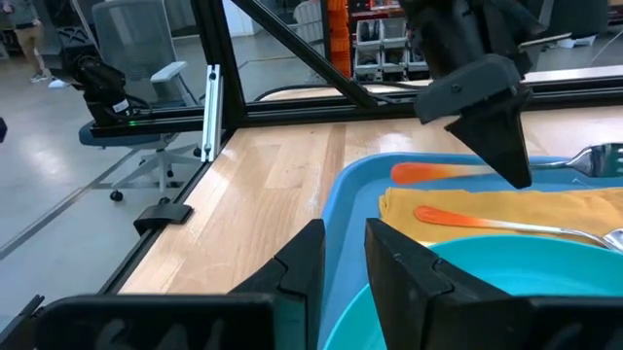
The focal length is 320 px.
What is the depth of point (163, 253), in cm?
29.7
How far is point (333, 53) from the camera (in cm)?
234.8
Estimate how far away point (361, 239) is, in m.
0.280
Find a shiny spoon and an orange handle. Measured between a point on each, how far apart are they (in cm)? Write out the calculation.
Shiny spoon: at (431, 215), depth ≈ 28.0 cm
Orange handle: at (410, 173), depth ≈ 33.0 cm
Offset across the image ≈ 3.8 cm
Depth offset = 33.0 − 28.0 = 5.0 cm
Distance = √(offset across the image² + depth offset²) = √(3.8² + 5.0²) = 6.3 cm
